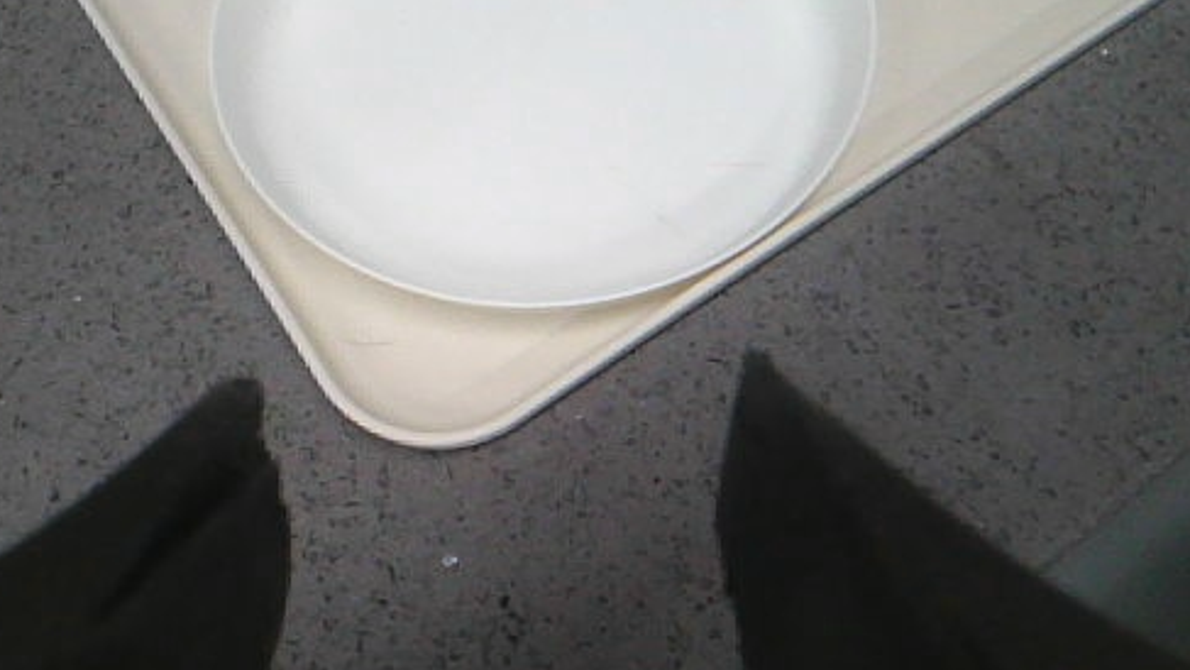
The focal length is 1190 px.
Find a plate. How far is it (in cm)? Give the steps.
Pixel: (546, 35)
Edges: (213, 46), (873, 46)
Span in pixels = 873 - 213 = 660 px
Physical span ≈ 18.2 cm
Distance from the camera = focal length × physical span / span in pixels = 1190 × 18.2 / 660 = 32.8 cm
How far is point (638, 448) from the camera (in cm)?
28.9
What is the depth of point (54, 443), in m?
0.299
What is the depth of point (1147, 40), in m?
0.342
